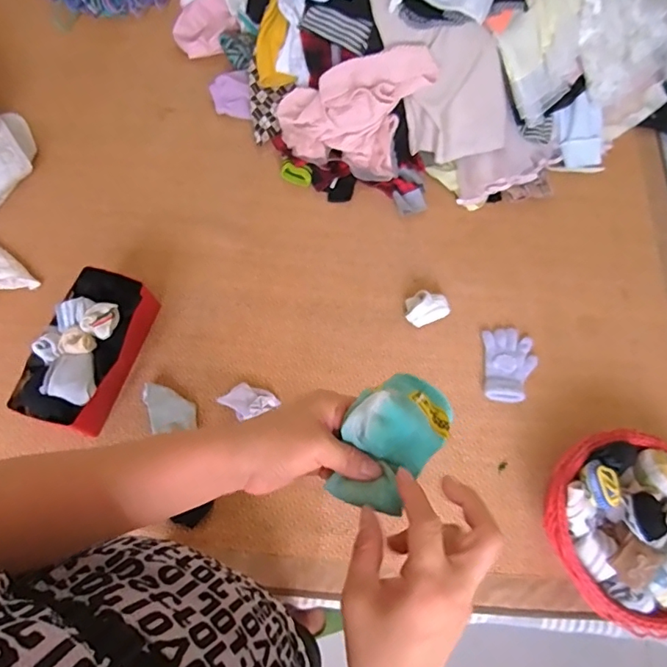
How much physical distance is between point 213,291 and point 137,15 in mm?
792

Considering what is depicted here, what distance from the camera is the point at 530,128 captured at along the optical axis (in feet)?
3.346

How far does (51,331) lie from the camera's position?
0.836 m

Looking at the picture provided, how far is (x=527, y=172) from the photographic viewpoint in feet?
3.322

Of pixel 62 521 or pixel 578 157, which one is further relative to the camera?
pixel 578 157

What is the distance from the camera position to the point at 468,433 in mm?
870

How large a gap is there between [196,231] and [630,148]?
976 millimetres

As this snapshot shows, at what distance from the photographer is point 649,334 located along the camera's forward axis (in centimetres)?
93.0

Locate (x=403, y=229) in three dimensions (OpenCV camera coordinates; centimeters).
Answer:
(14.8, -21.9, 101.0)

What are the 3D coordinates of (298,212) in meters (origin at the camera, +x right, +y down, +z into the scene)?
(-0.076, -0.263, 1.046)

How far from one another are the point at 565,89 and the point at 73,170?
3.593ft

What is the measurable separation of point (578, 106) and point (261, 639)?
1.137m

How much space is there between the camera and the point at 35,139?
3.651 feet

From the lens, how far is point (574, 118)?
1.033 meters

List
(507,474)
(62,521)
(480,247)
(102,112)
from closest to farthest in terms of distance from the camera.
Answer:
(62,521) → (507,474) → (480,247) → (102,112)

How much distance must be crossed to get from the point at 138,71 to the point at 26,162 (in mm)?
351

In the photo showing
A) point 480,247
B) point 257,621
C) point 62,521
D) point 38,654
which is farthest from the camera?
point 480,247

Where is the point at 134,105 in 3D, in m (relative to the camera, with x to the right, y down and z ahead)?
(-0.480, -0.549, 1.155)

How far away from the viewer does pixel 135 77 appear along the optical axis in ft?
3.838

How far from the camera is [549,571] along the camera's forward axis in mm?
787

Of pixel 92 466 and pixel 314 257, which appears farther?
pixel 314 257

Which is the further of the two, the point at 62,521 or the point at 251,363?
the point at 251,363

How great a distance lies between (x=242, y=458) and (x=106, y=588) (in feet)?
0.436
